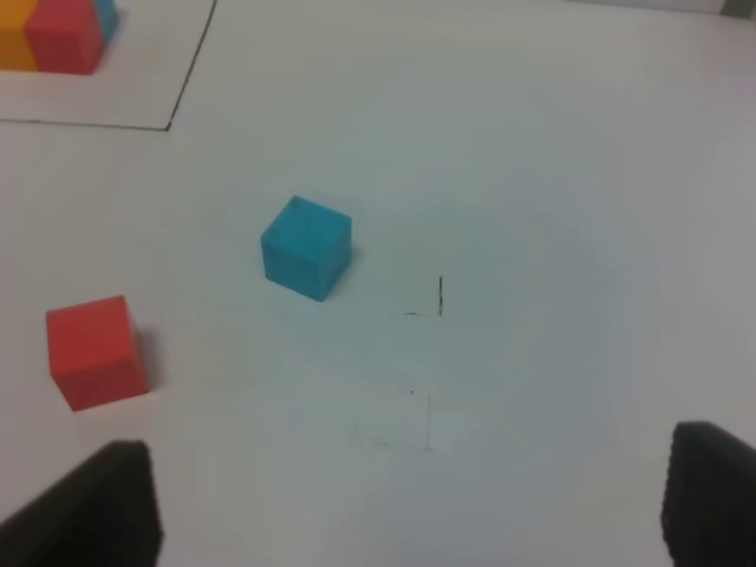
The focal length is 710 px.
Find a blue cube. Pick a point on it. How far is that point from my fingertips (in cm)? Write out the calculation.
Where the fingertips would meet: pixel (403, 470), depth ≈ 12.0 cm
Blue cube: pixel (305, 247), depth ≈ 41.6 cm
Ahead = object depth − fingertip depth = 41.6 − 12.0 = 29.6 cm
Right of the fingertips ≈ -4.6 cm
Down from the fingertips ≈ -5.4 cm
Total distance = √(ahead² + right² + down²) = √(29.6² + (-4.6)² + (-5.4)²) = 30.4 cm
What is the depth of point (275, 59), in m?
0.594
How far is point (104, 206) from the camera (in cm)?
48.3
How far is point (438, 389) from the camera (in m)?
0.404
